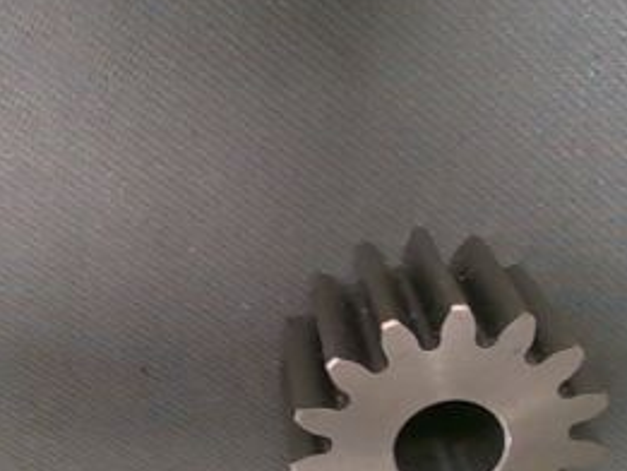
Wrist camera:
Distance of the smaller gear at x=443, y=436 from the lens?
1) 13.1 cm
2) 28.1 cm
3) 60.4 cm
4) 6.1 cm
1)
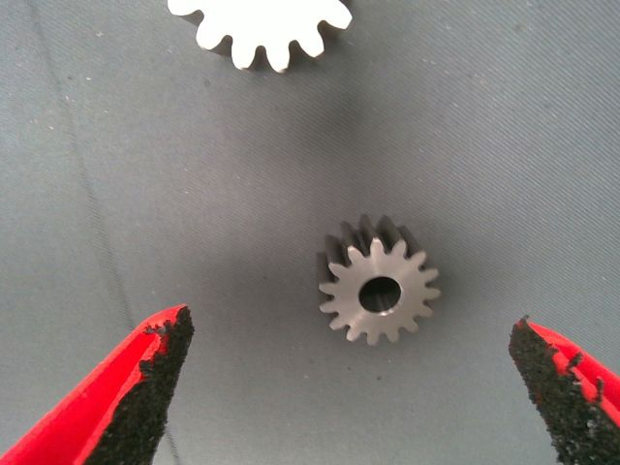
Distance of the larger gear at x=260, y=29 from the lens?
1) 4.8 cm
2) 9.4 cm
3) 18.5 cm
2)
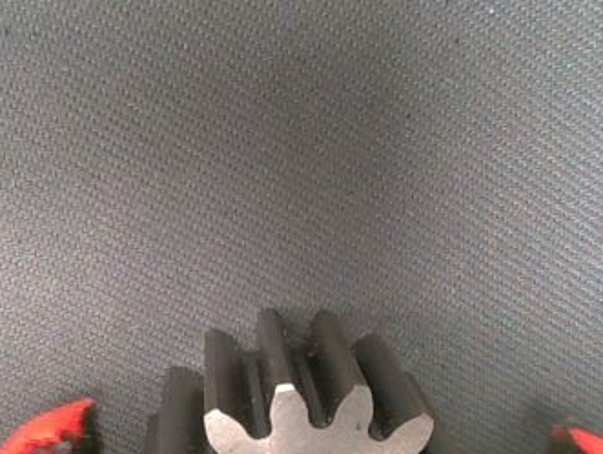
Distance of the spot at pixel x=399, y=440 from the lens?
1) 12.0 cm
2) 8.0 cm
2)
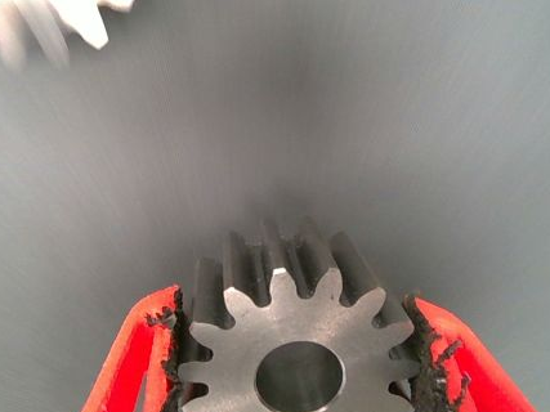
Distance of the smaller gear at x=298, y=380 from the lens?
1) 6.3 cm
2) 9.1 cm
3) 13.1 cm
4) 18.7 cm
2)
